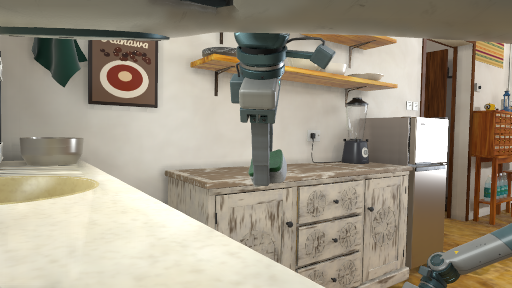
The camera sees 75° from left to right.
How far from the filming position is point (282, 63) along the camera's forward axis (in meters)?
0.456

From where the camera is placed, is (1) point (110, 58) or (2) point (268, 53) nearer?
(2) point (268, 53)

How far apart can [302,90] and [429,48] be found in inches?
125.97

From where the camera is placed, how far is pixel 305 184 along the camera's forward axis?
178.4cm

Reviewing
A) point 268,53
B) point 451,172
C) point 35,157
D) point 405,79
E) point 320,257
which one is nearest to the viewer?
point 268,53

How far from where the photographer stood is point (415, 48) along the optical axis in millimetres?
3257

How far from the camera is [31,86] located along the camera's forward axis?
1.499 metres

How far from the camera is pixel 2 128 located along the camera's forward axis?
4.744 ft

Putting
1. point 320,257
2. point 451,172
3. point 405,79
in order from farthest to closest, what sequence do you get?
point 451,172, point 405,79, point 320,257

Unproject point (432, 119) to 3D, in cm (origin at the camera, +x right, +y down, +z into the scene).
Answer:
(131.5, -18.3, 250.8)

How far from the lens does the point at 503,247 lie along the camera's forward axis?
35.54 inches

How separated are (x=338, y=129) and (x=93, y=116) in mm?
1776

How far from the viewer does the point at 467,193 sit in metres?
3.998

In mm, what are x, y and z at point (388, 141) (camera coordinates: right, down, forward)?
(1009, -19, 2563)

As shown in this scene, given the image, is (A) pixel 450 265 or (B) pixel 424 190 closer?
(A) pixel 450 265

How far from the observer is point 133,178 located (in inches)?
69.73

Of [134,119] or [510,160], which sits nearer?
[134,119]

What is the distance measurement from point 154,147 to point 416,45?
2.732m

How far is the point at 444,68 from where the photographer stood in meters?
4.138

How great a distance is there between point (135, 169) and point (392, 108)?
2.338 m

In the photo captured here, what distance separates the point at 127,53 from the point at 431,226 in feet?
7.951

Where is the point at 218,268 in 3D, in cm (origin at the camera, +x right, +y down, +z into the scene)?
(-4.0, 13.3, 35.9)

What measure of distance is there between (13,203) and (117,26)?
707 mm
